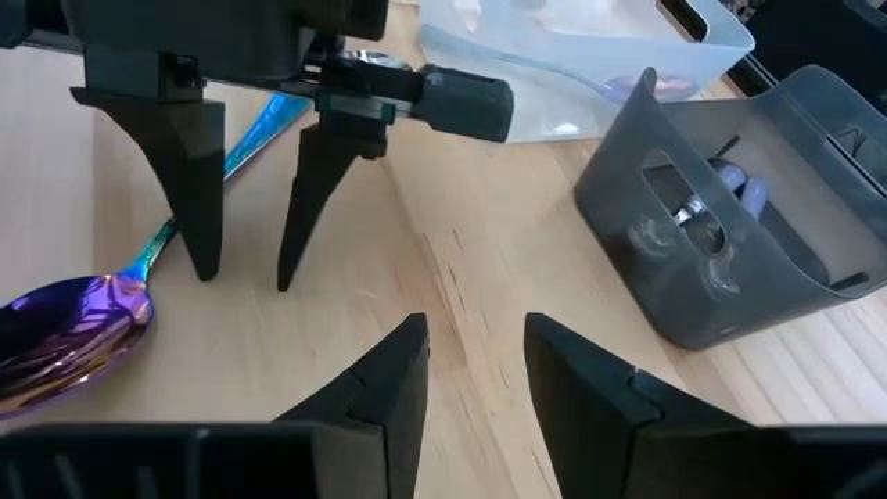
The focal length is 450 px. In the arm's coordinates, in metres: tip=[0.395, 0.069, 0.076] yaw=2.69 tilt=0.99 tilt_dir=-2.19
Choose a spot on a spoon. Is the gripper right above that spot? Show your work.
Spoon: at (75, 325)
Going straight down, the gripper lands at: (407, 421)
Gap right in the image ≈ -0.121 m
Gap up in the image ≈ 0.018 m
Image right, in the arm's axes = (cos(yaw), sin(yaw)) = (cos(2.69), sin(2.69)) = (-0.900, 0.436)
Image up, in the arm's axes = (-sin(yaw), cos(yaw)) = (-0.436, -0.900)
Move = gap right × image right + gap up × image up = -0.121 × (-0.900, 0.436) + 0.018 × (-0.436, -0.900) = (0.101, -0.069) m
Goal = tip + move = (0.395, 0.069) + (0.101, -0.069) = (0.496, 0.000) m
Distance to move = √(0.101² + (-0.069)²) = 0.122 m
Lined up (within 0.02 m)? 0.122 ≥ 0.02, so no
